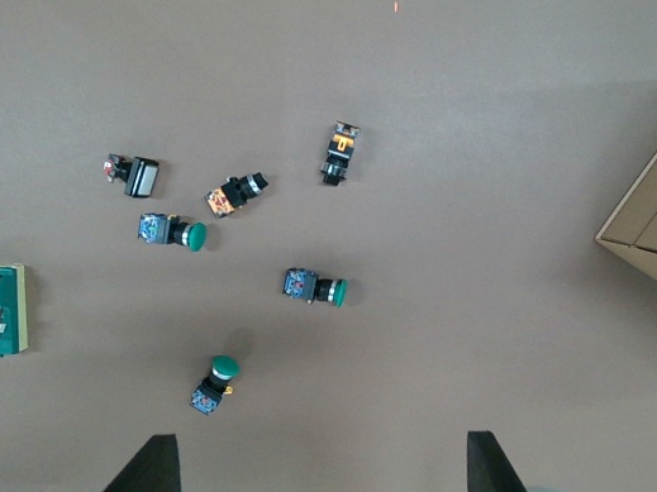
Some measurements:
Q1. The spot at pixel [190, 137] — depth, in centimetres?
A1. 64.8 centimetres

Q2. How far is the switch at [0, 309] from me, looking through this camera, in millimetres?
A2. 662 millimetres

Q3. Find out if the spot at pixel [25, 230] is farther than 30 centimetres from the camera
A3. Yes

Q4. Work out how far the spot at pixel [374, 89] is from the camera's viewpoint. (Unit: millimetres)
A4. 618 millimetres

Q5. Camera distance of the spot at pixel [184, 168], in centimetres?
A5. 65.4 centimetres

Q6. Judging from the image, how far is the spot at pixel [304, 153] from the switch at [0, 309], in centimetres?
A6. 45.0 centimetres

